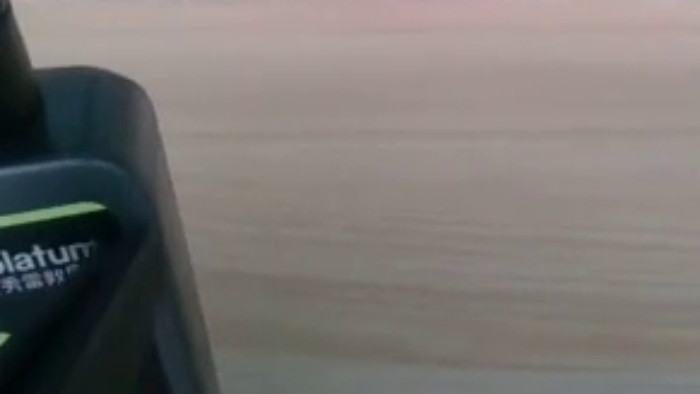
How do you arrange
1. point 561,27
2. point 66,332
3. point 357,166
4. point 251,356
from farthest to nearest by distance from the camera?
point 561,27 > point 357,166 > point 251,356 > point 66,332

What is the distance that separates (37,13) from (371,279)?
11.26 inches

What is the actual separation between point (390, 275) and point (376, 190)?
0.151 ft

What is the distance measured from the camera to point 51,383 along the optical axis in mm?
89

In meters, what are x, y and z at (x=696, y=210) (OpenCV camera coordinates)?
(0.123, 0.005, 0.273)

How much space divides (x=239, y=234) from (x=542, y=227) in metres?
0.103

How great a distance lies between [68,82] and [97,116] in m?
0.013

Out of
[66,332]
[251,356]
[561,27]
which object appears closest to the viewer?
[66,332]

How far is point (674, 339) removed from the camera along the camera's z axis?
218mm

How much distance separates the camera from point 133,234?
128mm

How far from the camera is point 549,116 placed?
33.1cm

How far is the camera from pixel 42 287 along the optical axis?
0.434 ft

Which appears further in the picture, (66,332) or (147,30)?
(147,30)

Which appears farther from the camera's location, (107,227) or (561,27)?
(561,27)

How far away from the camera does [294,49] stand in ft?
1.262

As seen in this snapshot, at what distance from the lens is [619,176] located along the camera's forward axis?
29.3 centimetres

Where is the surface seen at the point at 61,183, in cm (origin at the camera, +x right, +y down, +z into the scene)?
(-4.4, -0.2, 12.6)

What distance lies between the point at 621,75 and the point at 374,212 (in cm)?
15.6

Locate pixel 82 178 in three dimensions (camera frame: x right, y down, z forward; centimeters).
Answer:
(-4.1, -0.2, 12.6)

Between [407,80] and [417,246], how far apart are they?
115 millimetres

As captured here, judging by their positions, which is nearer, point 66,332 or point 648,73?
point 66,332

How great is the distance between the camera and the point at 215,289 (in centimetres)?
24.5

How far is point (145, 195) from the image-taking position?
0.129 metres
